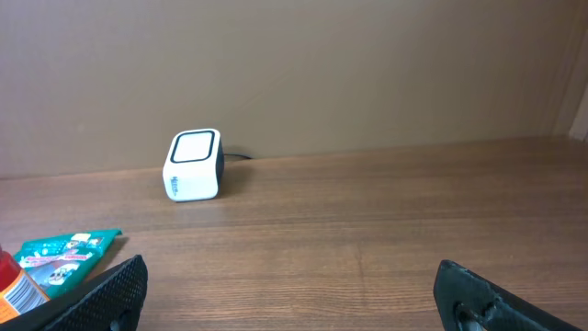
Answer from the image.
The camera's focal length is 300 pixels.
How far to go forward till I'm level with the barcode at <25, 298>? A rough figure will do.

Approximately 0.08 m.

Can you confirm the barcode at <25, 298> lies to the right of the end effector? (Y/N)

N

